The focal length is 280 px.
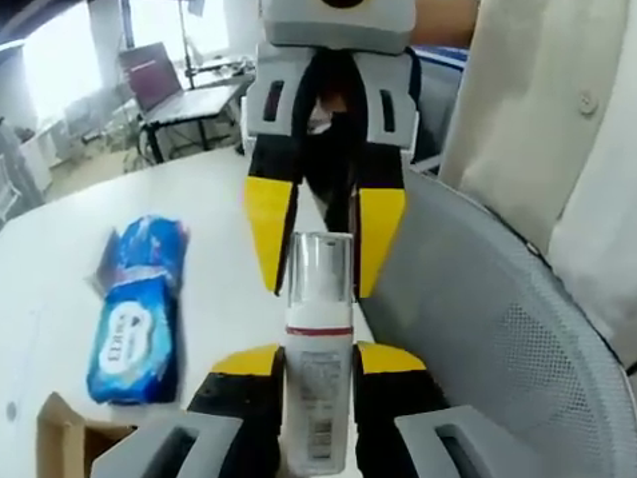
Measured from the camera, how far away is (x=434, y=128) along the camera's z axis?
1070mm

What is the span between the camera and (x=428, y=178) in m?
0.28

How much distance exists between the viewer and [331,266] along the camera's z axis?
0.12 meters

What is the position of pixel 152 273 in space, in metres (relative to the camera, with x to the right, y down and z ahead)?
(-0.233, 0.051, 0.348)

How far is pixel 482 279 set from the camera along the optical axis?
0.738ft

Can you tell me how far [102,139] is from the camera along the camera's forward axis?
10.597ft

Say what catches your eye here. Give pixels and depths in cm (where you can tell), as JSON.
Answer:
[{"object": "white pump bottle", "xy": [318, 399], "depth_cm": 9.9}, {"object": "box", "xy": [62, 465]}, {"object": "beige shirt", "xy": [602, 102]}, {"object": "grey mesh chair", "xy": [509, 317]}, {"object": "blue wipes pack", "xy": [135, 325], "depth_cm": 28.6}]

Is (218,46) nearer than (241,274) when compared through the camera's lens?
No

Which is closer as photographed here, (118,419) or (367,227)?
(367,227)

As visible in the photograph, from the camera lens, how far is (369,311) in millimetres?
356

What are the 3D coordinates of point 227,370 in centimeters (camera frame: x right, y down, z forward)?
(-3.0, 4.5, 8.5)

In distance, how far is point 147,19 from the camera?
275.5cm

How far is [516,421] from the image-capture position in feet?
0.54

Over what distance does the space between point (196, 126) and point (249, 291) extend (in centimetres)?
204.2

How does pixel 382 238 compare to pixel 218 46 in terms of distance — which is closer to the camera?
pixel 382 238

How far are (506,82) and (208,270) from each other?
43.8 centimetres

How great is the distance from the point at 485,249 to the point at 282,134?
0.20 m
